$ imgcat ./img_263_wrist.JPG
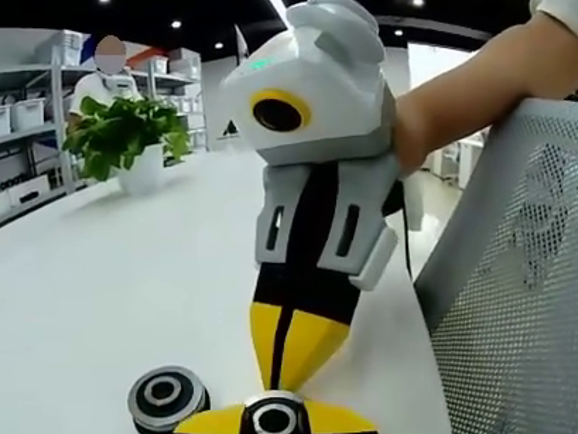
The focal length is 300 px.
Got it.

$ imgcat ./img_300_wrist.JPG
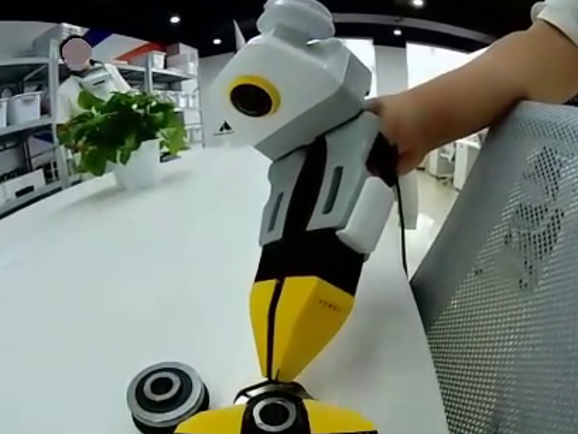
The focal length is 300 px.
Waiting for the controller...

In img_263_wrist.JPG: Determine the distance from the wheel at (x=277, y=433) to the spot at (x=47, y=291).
Approx. 32 cm

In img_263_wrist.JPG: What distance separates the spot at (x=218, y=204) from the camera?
Approx. 55 cm

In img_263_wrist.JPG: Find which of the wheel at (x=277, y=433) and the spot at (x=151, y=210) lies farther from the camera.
The spot at (x=151, y=210)

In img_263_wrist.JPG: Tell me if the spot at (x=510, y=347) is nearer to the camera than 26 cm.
Yes

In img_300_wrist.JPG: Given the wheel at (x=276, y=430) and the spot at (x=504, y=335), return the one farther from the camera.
The spot at (x=504, y=335)

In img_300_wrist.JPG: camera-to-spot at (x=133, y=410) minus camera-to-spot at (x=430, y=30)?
Approx. -431 cm

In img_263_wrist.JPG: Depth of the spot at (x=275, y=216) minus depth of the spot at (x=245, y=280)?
Approx. -9 cm

